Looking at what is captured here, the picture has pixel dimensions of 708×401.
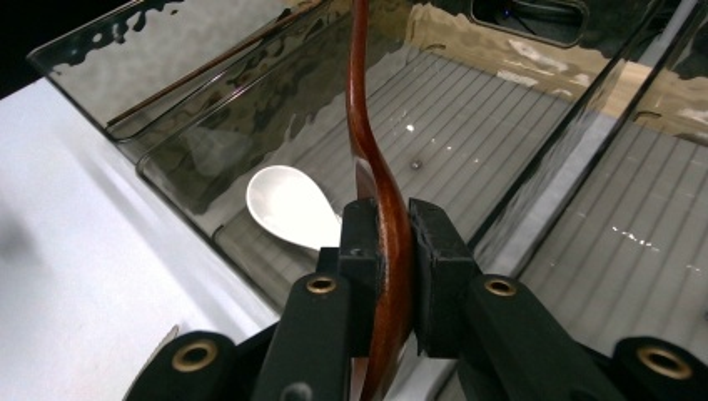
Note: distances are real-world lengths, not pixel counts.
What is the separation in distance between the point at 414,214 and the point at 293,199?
0.146 m

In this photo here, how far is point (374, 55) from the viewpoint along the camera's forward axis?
300 millimetres

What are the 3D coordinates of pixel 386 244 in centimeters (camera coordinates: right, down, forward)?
(0.7, 1.0, 8.2)

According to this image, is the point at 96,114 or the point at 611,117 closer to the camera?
the point at 611,117

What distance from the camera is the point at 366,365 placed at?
76mm

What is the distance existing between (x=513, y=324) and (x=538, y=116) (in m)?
0.237

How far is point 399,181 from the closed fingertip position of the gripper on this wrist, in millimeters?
132

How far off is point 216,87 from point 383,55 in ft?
0.504

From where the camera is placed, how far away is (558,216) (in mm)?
209

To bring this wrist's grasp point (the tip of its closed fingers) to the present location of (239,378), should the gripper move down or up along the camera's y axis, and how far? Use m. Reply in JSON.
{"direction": "down", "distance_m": 0.022}

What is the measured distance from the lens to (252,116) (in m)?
0.232

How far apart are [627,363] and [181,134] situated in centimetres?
21.3

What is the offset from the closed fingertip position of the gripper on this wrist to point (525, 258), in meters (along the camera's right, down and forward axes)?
(0.084, 0.025, 0.084)

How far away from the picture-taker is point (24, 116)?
1.185ft

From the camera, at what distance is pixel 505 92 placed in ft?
0.900

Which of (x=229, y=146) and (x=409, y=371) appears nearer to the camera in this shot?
(x=409, y=371)

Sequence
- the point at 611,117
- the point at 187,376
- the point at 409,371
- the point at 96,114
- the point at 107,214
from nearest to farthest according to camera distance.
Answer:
the point at 187,376
the point at 409,371
the point at 611,117
the point at 107,214
the point at 96,114

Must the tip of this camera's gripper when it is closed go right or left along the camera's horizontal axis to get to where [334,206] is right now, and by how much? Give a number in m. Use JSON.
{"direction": "left", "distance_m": 0.021}

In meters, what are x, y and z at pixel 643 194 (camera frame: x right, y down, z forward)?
(0.169, -0.003, 0.210)

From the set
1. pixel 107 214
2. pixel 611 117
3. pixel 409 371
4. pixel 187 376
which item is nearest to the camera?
pixel 187 376

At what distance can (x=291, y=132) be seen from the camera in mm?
258

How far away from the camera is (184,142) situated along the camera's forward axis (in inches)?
8.10

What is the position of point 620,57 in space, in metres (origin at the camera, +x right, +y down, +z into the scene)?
(0.129, -0.069, 0.174)

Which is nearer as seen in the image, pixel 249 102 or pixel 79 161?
pixel 249 102

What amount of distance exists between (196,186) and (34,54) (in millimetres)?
169

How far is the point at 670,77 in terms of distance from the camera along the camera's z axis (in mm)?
221
